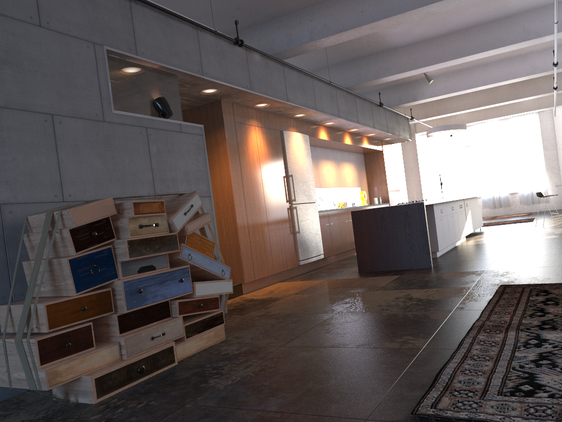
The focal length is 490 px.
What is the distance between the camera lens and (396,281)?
20.3 feet

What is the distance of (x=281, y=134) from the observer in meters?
8.12

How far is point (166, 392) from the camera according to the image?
3.03m

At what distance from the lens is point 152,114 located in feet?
16.3

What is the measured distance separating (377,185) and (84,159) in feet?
32.1

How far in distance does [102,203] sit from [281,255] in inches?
179

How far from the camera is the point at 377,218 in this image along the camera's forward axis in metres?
7.36

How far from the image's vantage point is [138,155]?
4.59m

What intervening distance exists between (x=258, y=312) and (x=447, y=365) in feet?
9.26

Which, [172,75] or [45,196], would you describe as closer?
[45,196]

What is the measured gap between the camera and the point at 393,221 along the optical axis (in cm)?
725

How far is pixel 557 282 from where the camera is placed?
4854 millimetres

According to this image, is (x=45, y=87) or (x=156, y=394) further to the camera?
(x=45, y=87)

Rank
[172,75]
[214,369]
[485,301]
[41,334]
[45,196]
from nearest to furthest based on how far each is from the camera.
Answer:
[41,334] < [214,369] < [45,196] < [485,301] < [172,75]

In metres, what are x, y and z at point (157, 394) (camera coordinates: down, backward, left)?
(1.07, -3.00, 0.89)

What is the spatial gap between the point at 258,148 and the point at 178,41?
239 cm

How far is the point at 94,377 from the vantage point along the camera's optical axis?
3.00 m

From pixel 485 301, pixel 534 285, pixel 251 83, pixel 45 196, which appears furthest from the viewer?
pixel 251 83

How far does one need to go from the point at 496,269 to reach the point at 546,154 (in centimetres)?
1443

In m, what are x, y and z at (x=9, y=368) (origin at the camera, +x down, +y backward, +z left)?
(0.89, -2.96, 1.78)

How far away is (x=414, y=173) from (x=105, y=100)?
14.9 m

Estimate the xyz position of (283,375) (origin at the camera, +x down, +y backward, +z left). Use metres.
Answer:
(0.97, -3.06, 0.11)

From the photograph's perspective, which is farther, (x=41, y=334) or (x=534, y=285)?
(x=534, y=285)
